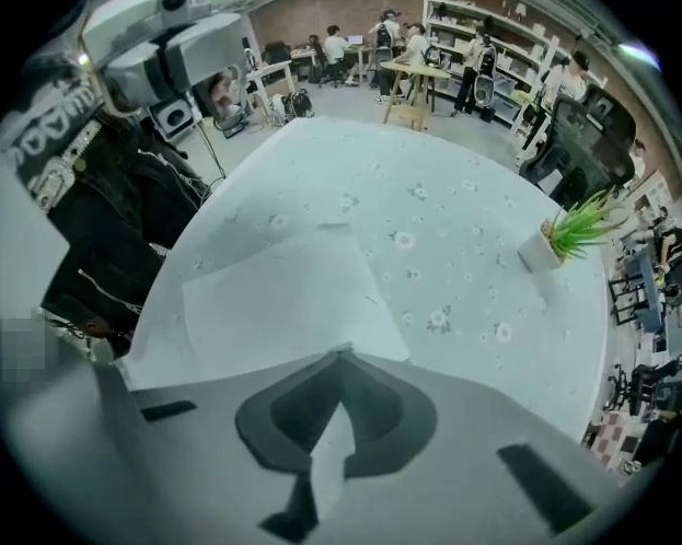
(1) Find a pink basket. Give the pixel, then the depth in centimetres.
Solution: The camera can't see the pink basket from here.
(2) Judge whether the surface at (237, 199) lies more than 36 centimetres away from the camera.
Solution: no
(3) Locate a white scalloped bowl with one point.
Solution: I'd need a view that shows the white scalloped bowl, and this one doesn't.
